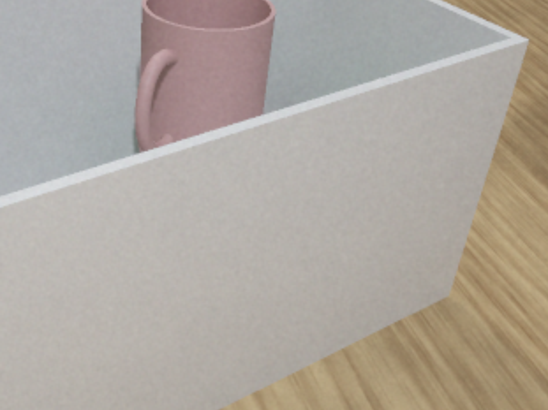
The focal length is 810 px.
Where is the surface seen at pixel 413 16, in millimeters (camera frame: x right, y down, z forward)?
(99, -135, 608)

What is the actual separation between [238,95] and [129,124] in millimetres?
195

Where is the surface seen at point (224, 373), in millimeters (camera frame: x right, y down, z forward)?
(-33, 112, 530)

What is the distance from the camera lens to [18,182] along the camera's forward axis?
0.655 metres

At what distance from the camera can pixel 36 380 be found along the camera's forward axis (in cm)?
42.0

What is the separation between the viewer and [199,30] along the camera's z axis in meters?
0.501

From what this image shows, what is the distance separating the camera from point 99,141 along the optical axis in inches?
27.11

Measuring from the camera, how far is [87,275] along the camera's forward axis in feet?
1.328

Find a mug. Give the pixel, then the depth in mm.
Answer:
(201, 60), 512 mm

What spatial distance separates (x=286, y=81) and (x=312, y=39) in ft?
0.189

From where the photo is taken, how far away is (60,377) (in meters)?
0.431

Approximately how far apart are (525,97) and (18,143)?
60.2 cm

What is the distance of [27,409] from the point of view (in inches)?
16.81

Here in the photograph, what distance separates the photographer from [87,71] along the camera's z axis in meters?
0.645
